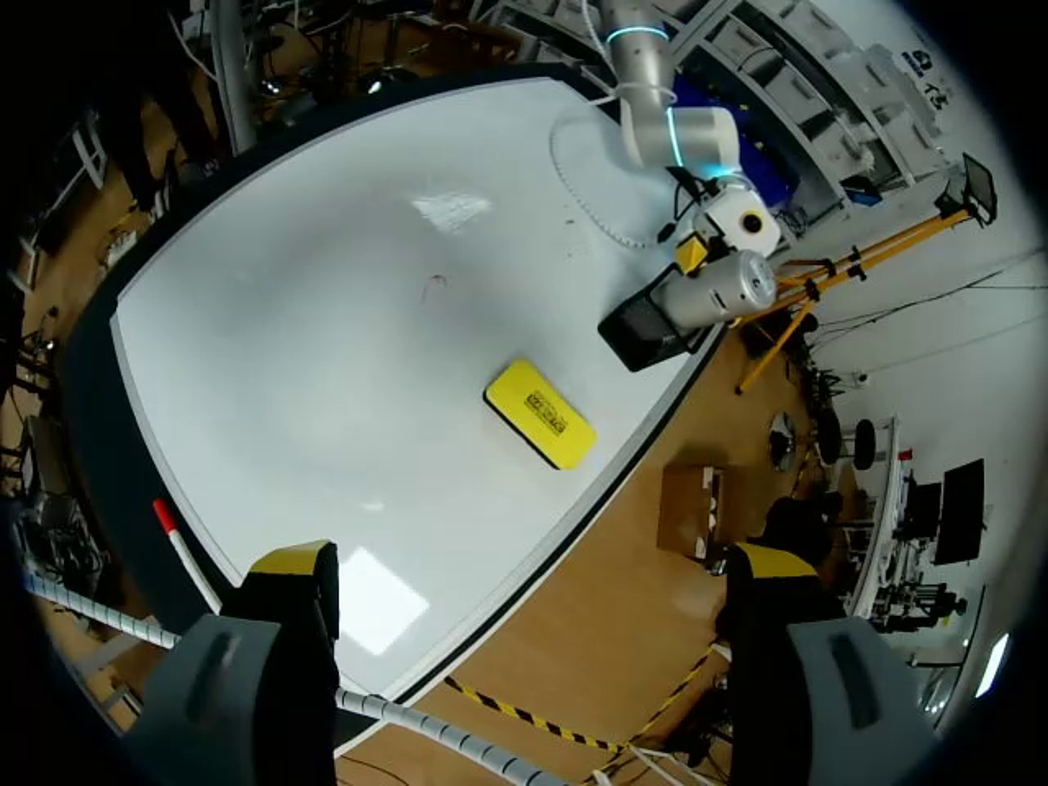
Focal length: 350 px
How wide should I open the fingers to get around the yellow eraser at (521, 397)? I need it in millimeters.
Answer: 53
